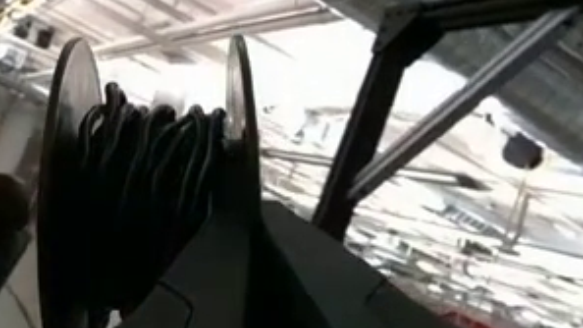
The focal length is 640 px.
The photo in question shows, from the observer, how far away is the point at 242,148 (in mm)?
108

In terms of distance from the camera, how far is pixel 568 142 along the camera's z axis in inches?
144.50

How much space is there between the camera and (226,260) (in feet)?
0.264

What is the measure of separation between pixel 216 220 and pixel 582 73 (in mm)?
3184

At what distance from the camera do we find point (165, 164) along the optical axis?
0.363ft

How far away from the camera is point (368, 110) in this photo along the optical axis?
75.7cm

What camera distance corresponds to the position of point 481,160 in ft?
14.745

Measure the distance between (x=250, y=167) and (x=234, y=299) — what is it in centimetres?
3.5

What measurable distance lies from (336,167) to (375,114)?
0.252 feet

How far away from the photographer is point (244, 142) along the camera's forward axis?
0.106 meters

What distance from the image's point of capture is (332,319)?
6.8 cm

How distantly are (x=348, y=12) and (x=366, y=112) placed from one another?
8.016 feet

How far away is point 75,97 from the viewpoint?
117 mm

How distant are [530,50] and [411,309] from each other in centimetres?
60.8

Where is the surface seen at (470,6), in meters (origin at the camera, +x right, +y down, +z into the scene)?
(0.182, -0.164, 0.686)

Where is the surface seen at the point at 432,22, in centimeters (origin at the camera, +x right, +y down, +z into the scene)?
(15.5, -16.0, 73.7)

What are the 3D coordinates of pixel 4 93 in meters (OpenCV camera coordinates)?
(-2.511, -0.612, 5.235)

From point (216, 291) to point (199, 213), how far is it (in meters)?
0.040
